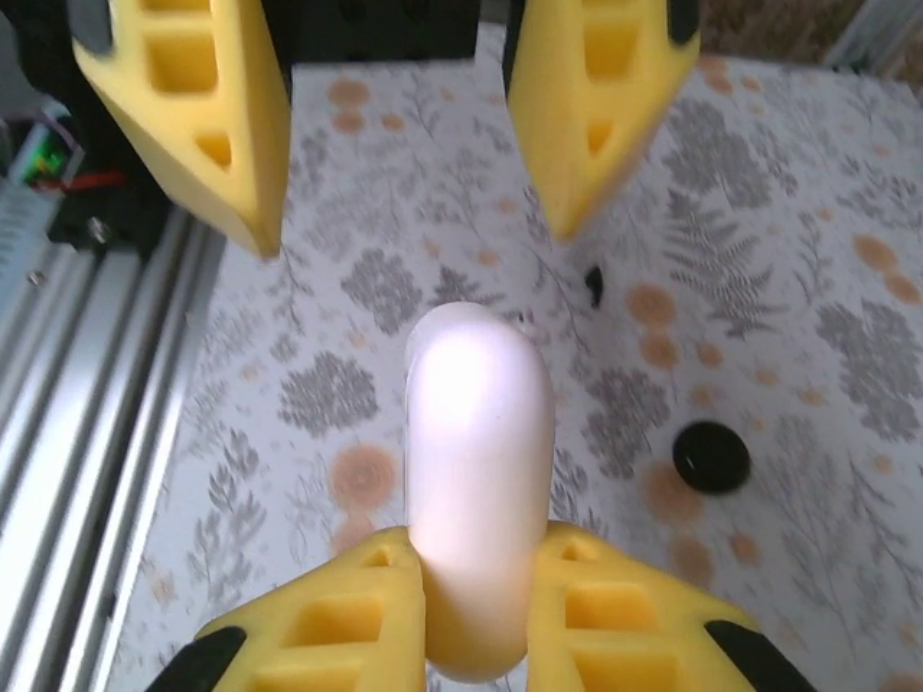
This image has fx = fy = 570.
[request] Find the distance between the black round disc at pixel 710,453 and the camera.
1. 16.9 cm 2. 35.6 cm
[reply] 2
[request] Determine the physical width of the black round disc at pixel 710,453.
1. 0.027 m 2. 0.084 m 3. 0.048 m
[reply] 3
